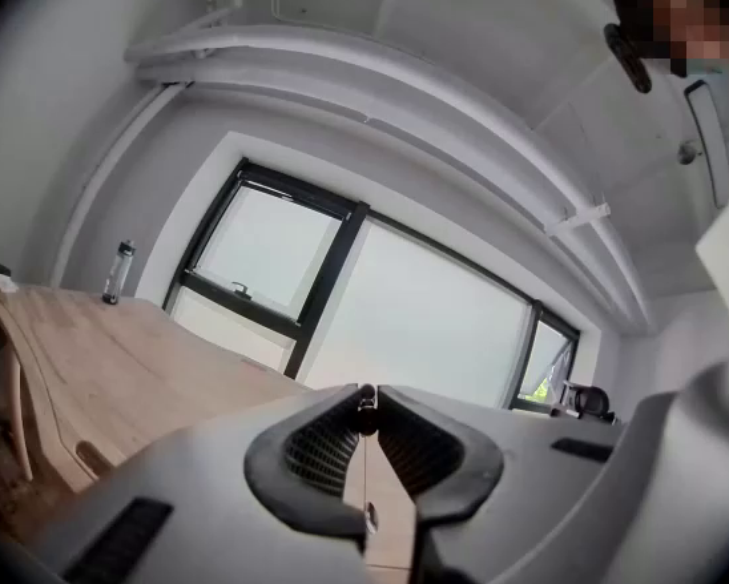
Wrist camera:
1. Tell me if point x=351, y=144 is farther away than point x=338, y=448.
yes
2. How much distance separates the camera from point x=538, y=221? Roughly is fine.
99 cm
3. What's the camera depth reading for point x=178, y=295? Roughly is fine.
104 cm
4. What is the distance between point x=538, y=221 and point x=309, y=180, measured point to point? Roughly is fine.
151 cm
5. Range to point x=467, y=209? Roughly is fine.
109 cm
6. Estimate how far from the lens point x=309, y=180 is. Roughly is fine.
121 cm
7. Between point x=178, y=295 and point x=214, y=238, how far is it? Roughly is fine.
45 cm
